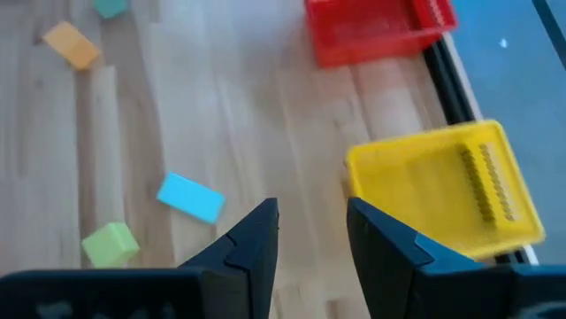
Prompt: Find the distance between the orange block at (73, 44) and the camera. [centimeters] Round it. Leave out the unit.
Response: 30

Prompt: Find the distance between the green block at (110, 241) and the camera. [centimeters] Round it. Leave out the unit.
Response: 25

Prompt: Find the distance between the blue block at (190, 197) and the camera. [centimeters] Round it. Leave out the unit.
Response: 28

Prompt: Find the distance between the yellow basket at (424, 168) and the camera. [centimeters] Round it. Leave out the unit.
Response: 31

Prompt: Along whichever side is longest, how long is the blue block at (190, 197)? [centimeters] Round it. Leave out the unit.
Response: 6

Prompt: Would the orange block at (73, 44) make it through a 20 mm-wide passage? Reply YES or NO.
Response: NO

